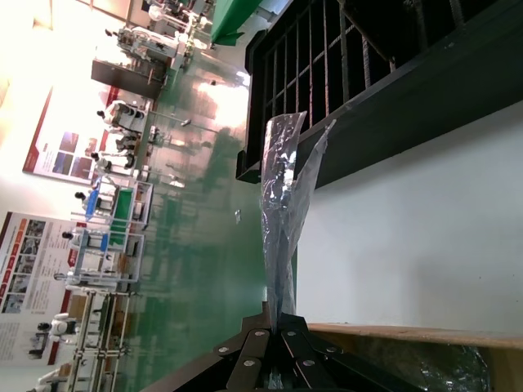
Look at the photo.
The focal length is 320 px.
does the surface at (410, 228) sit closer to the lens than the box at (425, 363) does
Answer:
No
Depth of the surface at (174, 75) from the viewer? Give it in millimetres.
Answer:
Around 6648 mm.
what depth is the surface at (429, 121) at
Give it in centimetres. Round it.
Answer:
It's roughly 42 cm from the lens.
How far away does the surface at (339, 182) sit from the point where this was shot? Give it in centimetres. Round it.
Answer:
It's 61 cm away.
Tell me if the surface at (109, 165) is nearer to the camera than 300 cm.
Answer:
No
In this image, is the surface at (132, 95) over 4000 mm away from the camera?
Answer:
Yes
